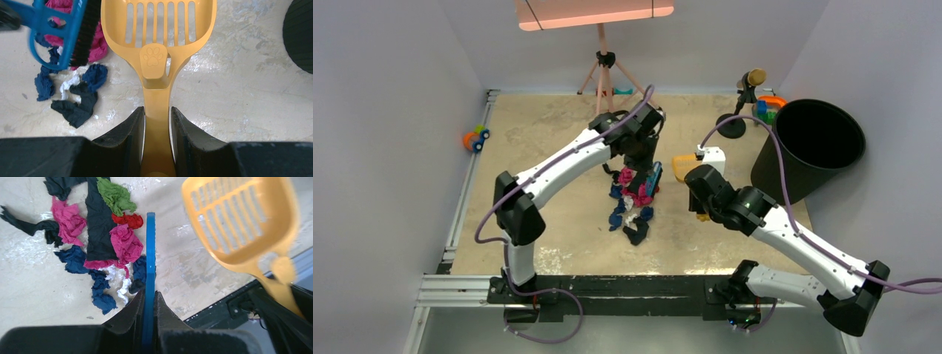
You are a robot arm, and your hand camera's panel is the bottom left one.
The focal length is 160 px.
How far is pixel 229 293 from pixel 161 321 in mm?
403

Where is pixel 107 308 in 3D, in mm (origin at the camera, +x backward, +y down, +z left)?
(-322, 84, 105)

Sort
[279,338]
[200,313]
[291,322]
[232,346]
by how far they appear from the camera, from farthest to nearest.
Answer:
[200,313], [279,338], [291,322], [232,346]

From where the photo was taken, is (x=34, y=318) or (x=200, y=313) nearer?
(x=34, y=318)

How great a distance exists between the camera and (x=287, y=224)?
0.16 meters

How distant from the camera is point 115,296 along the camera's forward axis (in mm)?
337

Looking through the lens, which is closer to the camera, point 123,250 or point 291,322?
point 291,322

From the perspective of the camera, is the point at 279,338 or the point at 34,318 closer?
the point at 279,338

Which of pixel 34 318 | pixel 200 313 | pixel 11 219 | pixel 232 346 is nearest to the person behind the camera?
pixel 232 346

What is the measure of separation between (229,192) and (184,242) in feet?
0.55

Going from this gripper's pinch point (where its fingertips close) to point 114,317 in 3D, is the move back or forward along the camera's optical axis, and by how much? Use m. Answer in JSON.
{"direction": "back", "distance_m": 0.064}

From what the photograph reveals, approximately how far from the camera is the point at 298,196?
37.7 cm

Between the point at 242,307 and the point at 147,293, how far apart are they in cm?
39.8

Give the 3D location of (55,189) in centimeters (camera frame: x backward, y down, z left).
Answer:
(-22.8, -11.3, 15.0)

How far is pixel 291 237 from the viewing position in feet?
0.52

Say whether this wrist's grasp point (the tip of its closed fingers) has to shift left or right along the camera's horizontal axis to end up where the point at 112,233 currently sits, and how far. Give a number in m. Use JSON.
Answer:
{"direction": "left", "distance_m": 0.074}

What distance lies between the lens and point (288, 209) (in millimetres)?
159

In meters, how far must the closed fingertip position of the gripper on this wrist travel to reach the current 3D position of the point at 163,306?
0.05

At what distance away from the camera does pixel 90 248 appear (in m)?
0.27

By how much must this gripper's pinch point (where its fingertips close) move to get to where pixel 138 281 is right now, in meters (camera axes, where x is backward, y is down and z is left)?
(-0.172, 0.005, 0.032)

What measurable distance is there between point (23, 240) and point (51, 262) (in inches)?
1.99

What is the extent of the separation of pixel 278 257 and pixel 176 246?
0.663 ft

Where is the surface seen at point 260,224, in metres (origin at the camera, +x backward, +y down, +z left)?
(-0.189, -0.051, -0.122)

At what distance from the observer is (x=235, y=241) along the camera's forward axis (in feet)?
0.63

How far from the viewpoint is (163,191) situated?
0.29 metres

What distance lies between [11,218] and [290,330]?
14.73 inches

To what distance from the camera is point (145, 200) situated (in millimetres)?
285
